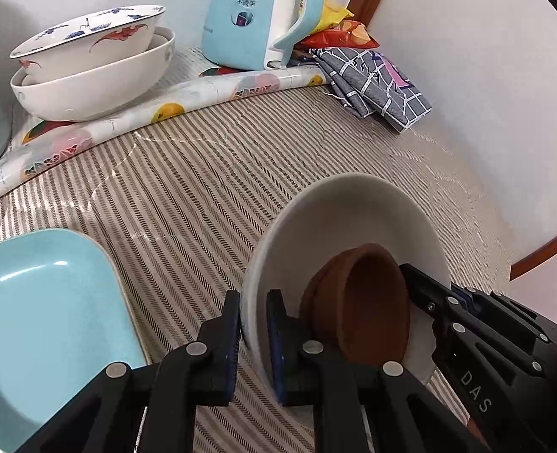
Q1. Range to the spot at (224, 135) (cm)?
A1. approx. 26.0 cm

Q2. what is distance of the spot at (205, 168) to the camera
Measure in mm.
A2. approx. 229 mm

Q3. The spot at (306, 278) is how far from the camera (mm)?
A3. approx. 130 mm

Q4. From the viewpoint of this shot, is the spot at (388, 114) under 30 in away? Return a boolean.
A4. true

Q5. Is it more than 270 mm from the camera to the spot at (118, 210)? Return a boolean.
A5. false

